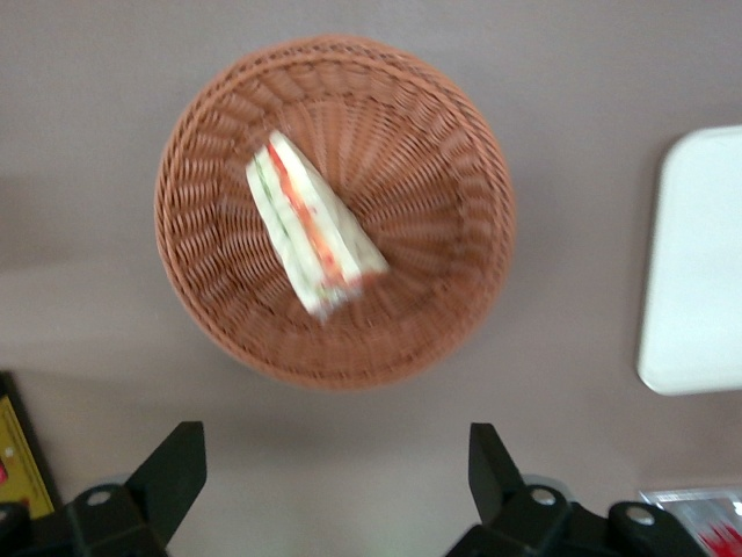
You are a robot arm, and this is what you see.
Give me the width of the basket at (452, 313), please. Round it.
Looks like 0.29 m.

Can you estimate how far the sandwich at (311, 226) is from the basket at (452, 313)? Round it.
About 0.16 m, straight-line.

